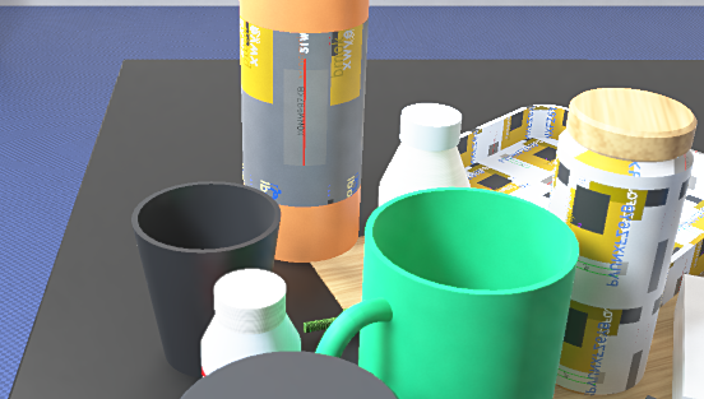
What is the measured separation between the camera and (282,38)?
510 mm

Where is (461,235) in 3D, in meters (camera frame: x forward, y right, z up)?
(0.440, 0.053, -0.017)

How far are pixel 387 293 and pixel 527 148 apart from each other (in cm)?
39.6

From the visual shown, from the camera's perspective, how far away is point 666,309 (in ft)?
1.79

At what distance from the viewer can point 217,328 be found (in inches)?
15.18

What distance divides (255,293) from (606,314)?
6.89 inches

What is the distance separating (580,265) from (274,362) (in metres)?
0.17

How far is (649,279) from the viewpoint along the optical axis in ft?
1.43

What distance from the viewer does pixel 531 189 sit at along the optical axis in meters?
0.67

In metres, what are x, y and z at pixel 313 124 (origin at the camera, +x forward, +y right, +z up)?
(0.534, -0.023, 0.044)

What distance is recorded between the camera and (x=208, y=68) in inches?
35.03

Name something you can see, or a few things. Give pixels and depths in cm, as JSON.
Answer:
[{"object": "mug", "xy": [461, 338], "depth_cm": 36.1}, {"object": "cup", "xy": [199, 270], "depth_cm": 43.4}, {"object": "jar", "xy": [619, 227], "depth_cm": 41.9}]

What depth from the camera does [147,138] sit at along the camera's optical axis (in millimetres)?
739

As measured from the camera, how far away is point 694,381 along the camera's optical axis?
43.9cm
